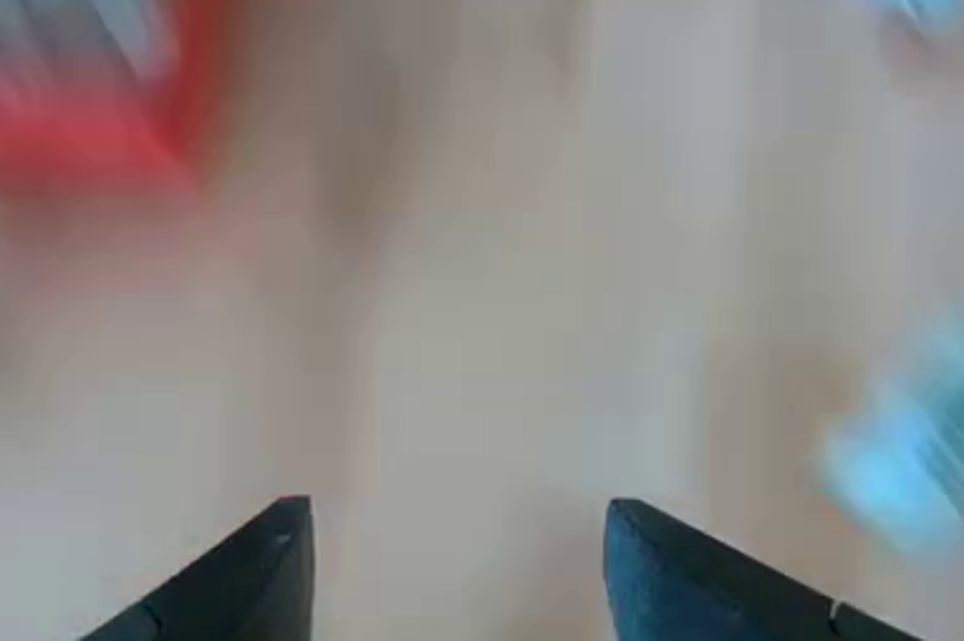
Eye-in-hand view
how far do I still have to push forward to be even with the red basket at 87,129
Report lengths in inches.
5 in
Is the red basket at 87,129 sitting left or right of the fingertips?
Left
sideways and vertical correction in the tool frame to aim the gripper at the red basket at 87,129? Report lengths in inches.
3 in left, 2 in up
